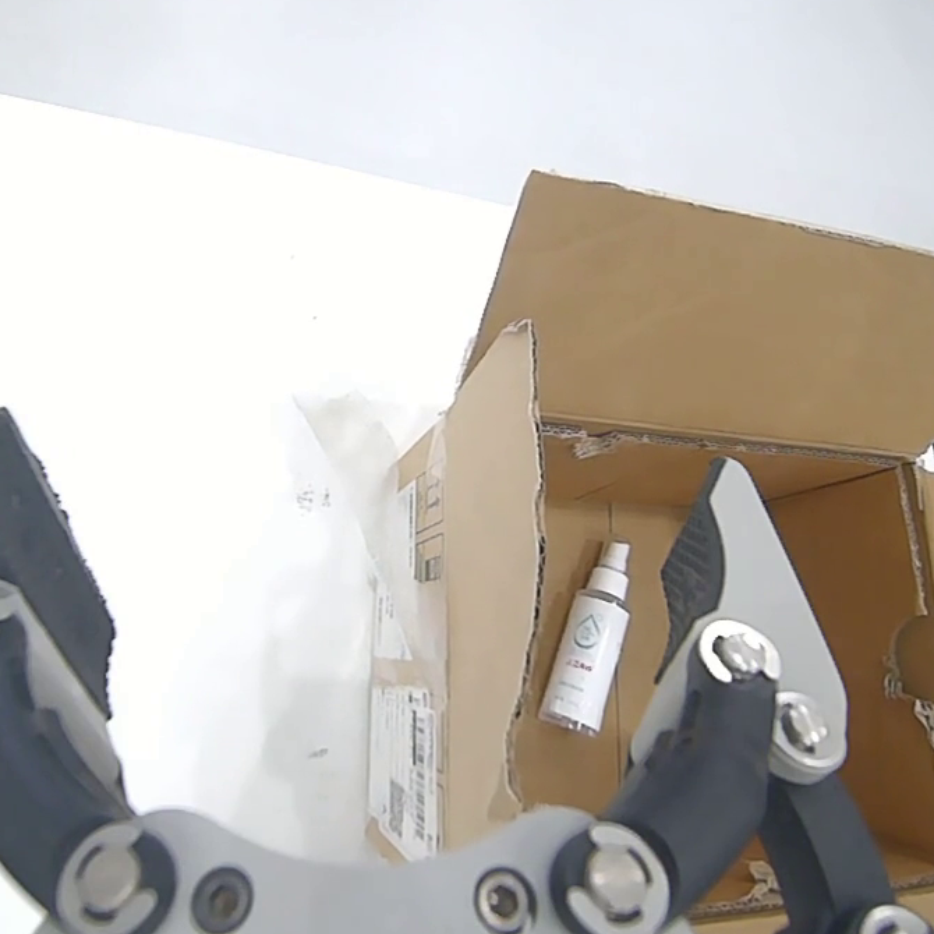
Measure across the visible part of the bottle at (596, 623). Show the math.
True size ~ 13.8 cm
Edges: (567, 728), (620, 541)
Size in the image = sqrt((620 - 567)**2 + (728 - 541)**2) = 194 px
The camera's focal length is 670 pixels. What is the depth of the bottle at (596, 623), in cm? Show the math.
Distance = focal length * true size / size in the image = 670 * 13.8 / 194 = 47.7 cm
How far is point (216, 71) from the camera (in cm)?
129.7
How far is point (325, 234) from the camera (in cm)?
53.6
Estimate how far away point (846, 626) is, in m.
0.42
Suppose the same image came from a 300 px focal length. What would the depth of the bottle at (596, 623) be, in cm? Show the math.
Distance = focal length * true size / size in the image = 300 * 13.8 / 194 = 21.3 cm
